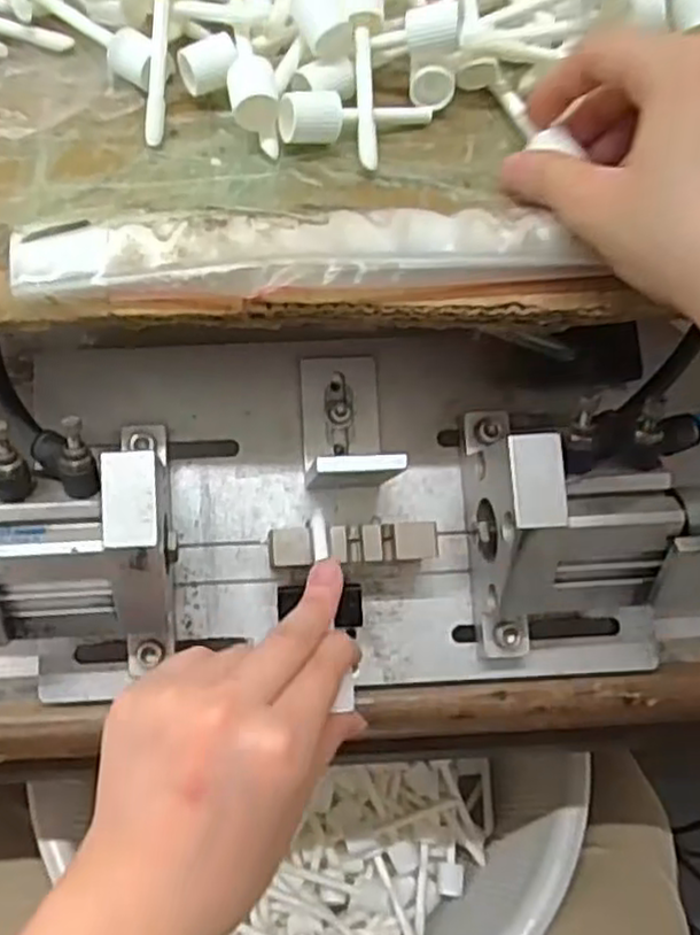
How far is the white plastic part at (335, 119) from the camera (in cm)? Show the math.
Opposite edges: (278, 118), (433, 117)
Physical size ~ 6.2 cm
Size in the image = sqrt((433 - 278)**2 + (118 - 117)**2) = 155 px
Focal length ~ 800 px
Distance = focal length * physical size / size in the image = 800 * 6.2 / 155 = 32.0 cm
